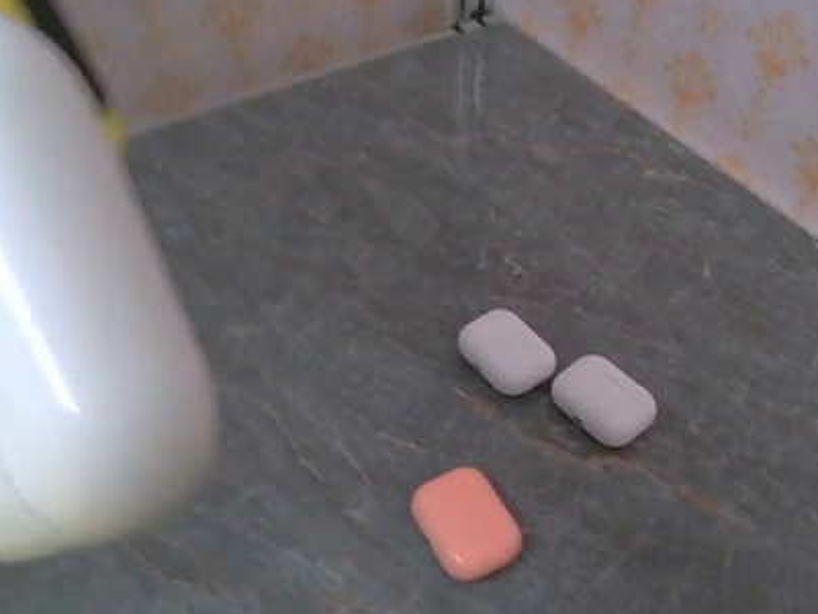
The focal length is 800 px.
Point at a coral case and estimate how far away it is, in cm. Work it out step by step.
Position in the image: (467, 522)
Edges: (439, 476), (495, 571)
Span in pixels = sqrt((495 - 439)^2 + (571 - 476)^2) = 110 px
Actual span: about 5.8 cm
Distance = focal length * actual span / span in pixels = 800 * 5.8 / 110 = 42.2 cm
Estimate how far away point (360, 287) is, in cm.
54.4
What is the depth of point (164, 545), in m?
0.41
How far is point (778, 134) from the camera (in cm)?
63.4
